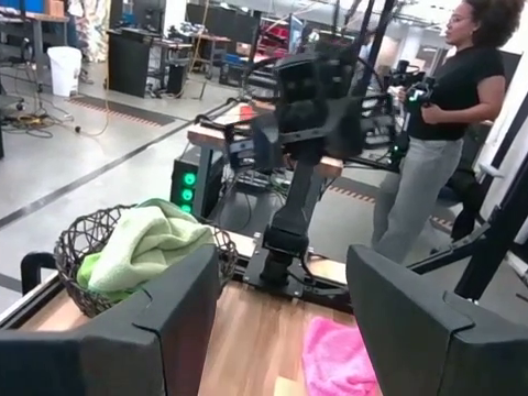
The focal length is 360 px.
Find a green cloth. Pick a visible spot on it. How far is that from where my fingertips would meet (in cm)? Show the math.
Where the fingertips would meet: pixel (287, 263), depth ≈ 11.0 cm
Green cloth: pixel (157, 232), depth ≈ 60.2 cm
Ahead = object depth - fingertip depth = 60.2 - 11.0 = 49.2 cm
Right of the fingertips ≈ -17.3 cm
Down from the fingertips ≈ 3.4 cm
Total distance = √(ahead² + right² + down²) = √(49.2² + (-17.3)² + 3.4²) = 52.3 cm
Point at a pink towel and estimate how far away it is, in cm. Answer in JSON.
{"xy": [338, 370], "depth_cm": 59.2}
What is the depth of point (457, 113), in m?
1.66
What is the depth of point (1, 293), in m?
1.72
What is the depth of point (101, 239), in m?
0.71
